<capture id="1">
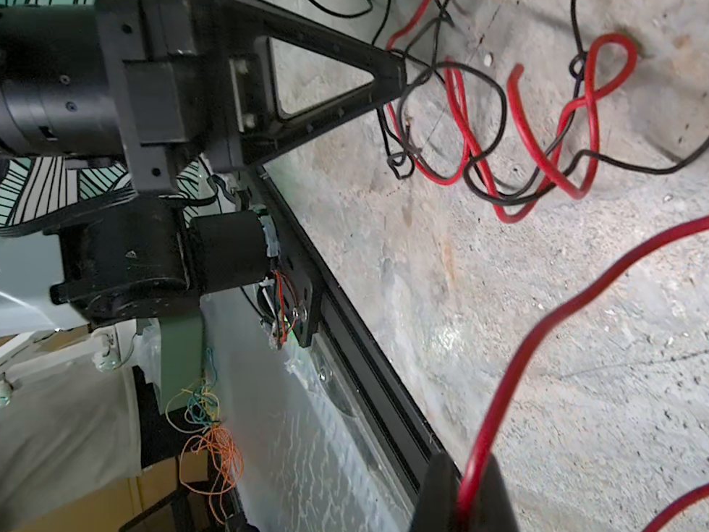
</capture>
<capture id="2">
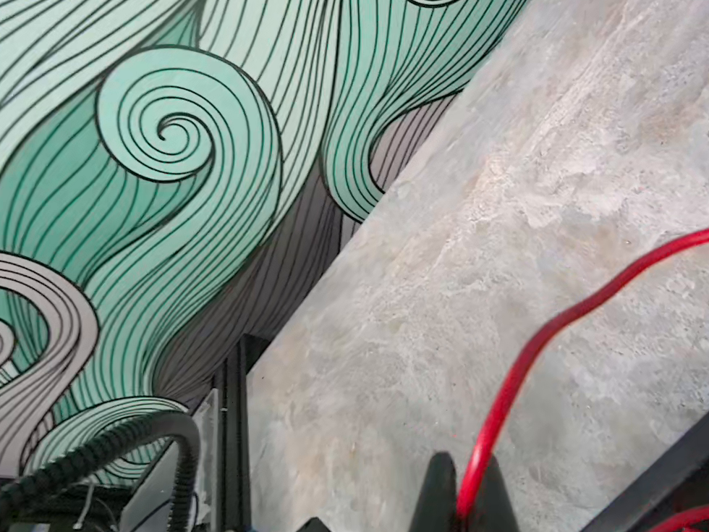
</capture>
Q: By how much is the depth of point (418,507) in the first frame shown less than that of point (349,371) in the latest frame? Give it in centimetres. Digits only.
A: 37.4
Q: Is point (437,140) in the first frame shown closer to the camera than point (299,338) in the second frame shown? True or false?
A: true
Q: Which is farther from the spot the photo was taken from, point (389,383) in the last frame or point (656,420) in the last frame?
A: point (389,383) in the last frame
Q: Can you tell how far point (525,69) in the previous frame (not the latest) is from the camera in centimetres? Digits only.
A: 17.9
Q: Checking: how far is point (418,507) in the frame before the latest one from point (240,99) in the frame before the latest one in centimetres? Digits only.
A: 16.9
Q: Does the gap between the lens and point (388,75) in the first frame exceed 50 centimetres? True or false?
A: false
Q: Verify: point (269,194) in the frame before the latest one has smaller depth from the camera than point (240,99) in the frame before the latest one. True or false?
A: false
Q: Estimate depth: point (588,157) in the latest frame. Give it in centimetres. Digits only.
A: 30.4
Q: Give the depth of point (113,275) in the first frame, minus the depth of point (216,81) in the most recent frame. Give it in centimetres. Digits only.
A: -10.2
